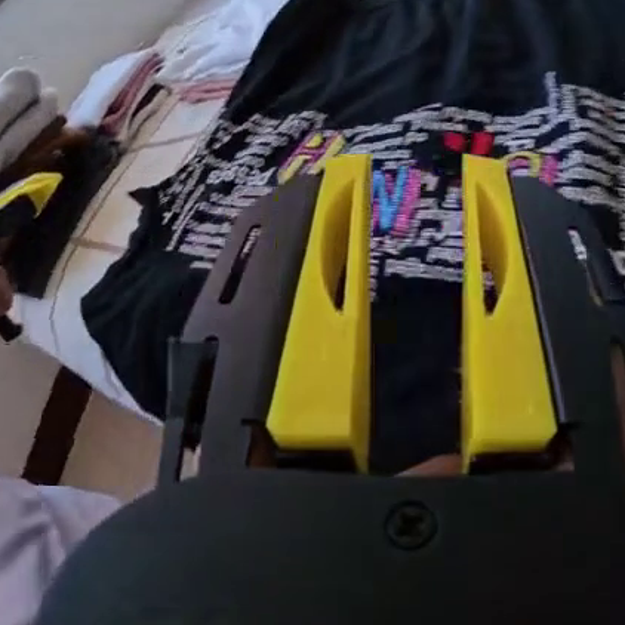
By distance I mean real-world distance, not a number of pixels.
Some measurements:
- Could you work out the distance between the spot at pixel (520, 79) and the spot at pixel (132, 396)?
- Straight line: 52cm.
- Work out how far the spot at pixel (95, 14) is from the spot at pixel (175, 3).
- approx 40cm
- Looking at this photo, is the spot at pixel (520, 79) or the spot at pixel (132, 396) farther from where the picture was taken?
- The spot at pixel (132, 396) lies farther out.
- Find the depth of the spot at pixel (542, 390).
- 6cm from the camera.
